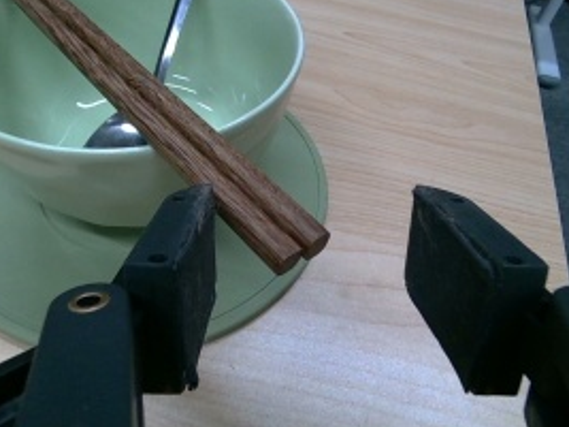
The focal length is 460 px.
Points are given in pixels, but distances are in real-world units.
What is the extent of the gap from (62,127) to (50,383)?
0.168m

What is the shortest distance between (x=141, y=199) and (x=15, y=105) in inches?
3.17

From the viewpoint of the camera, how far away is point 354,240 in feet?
0.634

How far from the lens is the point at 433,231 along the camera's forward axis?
9.0 centimetres

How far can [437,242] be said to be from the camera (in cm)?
8.8

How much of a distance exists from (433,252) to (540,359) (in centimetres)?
2.6

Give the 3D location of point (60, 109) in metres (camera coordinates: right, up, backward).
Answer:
(-0.096, 0.044, -0.195)

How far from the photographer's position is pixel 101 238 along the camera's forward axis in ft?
0.573

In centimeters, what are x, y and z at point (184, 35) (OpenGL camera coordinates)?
(-4.5, 7.9, -20.3)

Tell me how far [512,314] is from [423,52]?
0.824ft

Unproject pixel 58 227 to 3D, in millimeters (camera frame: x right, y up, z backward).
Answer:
(-87, -5, -176)

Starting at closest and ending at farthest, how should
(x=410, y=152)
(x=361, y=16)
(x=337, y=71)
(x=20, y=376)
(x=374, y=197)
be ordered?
(x=20, y=376)
(x=374, y=197)
(x=410, y=152)
(x=337, y=71)
(x=361, y=16)

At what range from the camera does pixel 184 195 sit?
0.093m

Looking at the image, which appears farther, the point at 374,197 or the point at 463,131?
the point at 463,131

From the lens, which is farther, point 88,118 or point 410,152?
point 410,152

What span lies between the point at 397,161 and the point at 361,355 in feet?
0.334

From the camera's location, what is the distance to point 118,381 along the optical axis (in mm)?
53

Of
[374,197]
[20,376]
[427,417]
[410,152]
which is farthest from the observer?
[410,152]

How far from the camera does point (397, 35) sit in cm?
29.8

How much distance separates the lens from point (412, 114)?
24.9 centimetres

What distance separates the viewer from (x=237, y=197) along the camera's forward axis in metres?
0.098

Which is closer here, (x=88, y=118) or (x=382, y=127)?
(x=88, y=118)
